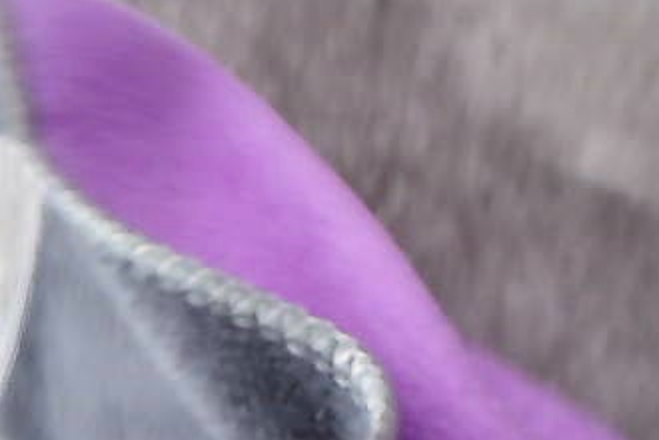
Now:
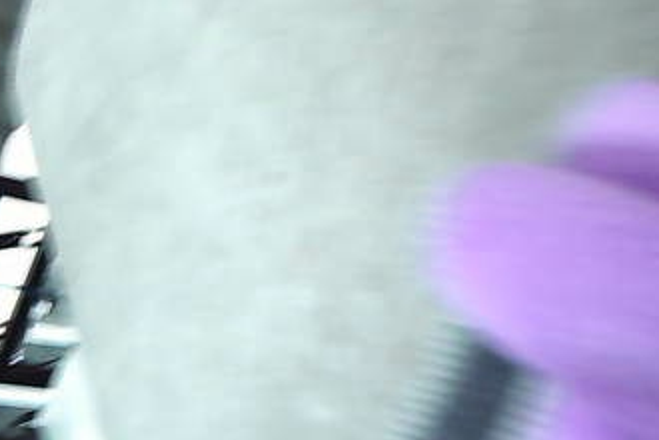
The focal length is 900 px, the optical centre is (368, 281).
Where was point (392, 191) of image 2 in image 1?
out of view
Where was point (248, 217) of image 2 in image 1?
out of view
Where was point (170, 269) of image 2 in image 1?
out of view
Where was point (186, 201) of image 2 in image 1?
out of view
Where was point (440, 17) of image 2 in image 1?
out of view
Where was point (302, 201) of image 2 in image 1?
out of view
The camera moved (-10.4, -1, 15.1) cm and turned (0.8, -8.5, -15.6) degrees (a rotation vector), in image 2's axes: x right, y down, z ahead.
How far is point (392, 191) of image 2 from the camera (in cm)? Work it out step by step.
Same point in image 1: out of view, so can't triangulate
Estimated depth ≈ 24.2 cm
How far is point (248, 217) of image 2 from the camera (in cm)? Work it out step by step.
Same point in image 1: out of view, so can't triangulate
Estimated depth ≈ 31.2 cm
